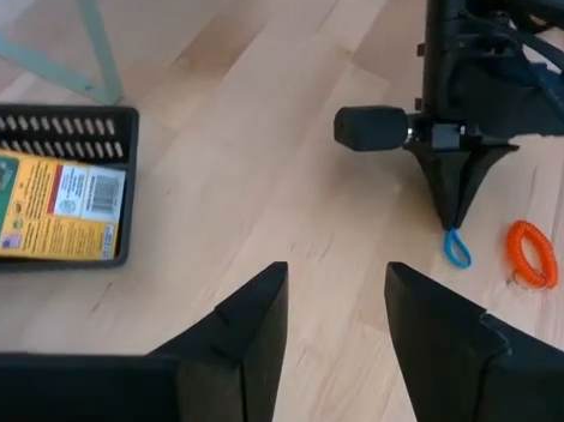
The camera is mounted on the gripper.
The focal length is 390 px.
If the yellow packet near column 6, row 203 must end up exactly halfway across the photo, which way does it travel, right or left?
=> right
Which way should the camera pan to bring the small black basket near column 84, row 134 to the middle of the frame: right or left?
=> left
